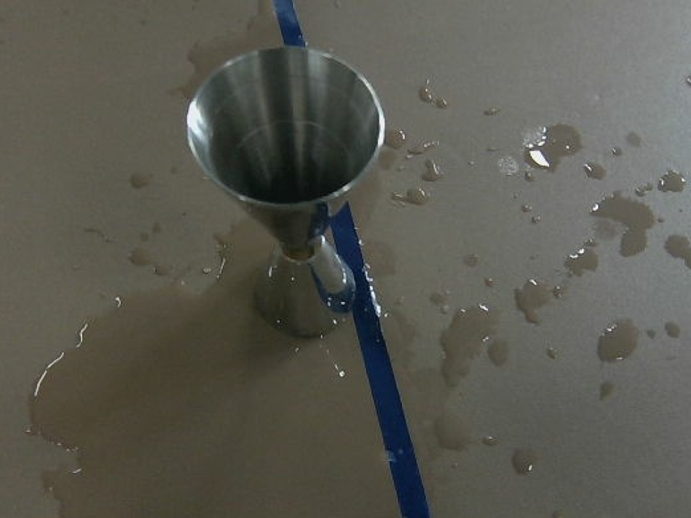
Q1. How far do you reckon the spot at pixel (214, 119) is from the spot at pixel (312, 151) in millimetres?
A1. 32 millimetres

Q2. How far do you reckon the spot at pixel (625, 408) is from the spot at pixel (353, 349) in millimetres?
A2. 112 millimetres

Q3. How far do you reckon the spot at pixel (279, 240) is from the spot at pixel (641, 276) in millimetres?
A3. 167 millimetres

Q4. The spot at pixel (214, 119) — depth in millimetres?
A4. 165 millimetres

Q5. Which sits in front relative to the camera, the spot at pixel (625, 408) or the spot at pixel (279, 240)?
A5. the spot at pixel (279, 240)

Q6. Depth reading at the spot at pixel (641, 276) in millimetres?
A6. 264 millimetres

